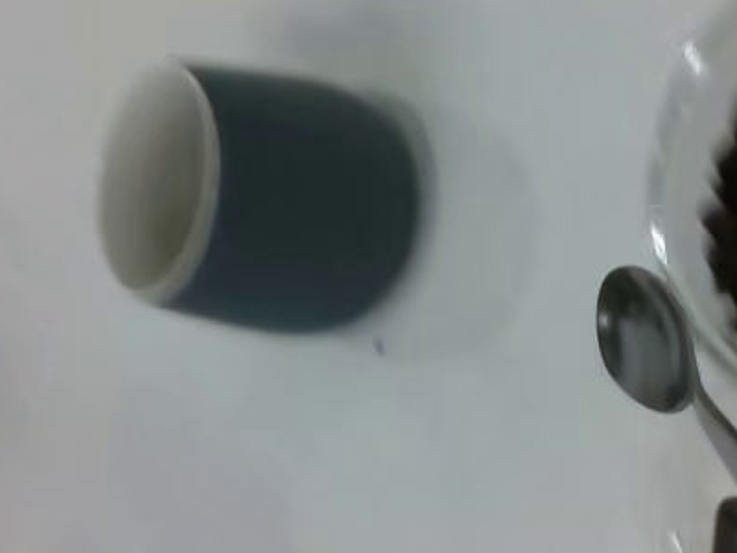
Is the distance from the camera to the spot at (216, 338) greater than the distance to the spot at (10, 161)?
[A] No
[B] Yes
[A]
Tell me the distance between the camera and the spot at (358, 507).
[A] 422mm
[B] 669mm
[A]
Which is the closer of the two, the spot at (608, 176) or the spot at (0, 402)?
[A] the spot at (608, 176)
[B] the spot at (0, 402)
[A]
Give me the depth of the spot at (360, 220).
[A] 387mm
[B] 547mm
[A]
